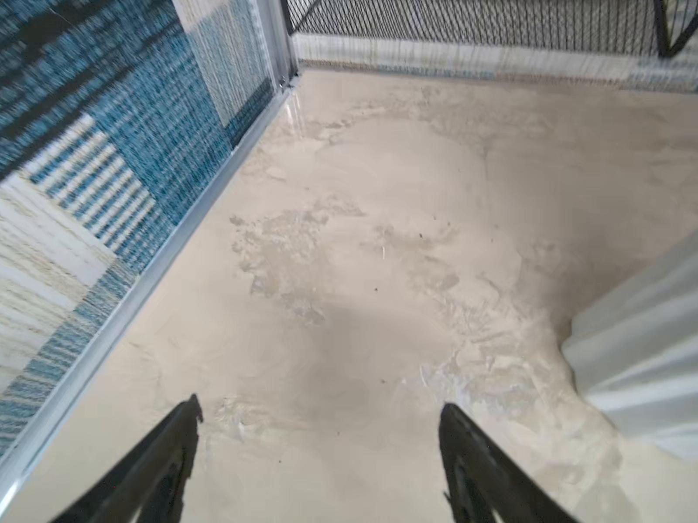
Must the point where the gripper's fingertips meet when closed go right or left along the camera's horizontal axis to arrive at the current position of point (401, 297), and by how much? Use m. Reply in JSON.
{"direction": "right", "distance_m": 0.050}

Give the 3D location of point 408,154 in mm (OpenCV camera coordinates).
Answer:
(62, -107, 316)

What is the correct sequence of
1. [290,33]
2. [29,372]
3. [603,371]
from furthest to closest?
[290,33] → [29,372] → [603,371]

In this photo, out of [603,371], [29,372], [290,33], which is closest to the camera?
[603,371]

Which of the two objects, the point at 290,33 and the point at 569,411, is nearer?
the point at 569,411

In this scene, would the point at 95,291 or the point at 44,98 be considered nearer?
the point at 44,98

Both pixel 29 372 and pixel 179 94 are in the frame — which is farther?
pixel 179 94

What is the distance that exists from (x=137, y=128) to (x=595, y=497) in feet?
1.406

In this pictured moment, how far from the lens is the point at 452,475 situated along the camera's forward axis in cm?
9.5

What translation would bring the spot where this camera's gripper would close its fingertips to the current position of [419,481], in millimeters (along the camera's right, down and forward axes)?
(51, 70, 82)

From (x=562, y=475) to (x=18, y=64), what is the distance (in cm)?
42.2

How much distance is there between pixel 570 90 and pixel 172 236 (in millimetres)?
492

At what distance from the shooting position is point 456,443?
92mm

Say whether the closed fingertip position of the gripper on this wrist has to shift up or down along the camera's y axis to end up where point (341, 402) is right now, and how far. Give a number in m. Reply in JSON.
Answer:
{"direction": "down", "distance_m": 0.039}

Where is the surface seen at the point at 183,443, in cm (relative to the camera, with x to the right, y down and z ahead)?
(-4.7, 4.7, 7.9)

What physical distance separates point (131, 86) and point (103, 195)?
101 mm

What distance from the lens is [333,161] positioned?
31.9 cm

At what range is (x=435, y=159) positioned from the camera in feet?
1.016

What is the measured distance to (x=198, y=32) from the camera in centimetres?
30.9

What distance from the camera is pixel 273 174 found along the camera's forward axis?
315mm

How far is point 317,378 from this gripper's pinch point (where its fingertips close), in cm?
11.6

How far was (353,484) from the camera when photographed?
6.94 inches

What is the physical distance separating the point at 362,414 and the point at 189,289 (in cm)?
17.3

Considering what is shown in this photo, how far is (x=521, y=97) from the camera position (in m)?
0.353

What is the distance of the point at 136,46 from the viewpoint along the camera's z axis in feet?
0.822

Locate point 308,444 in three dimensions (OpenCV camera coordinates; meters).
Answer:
(-0.027, 0.108, 0.187)

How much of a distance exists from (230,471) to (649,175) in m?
0.399
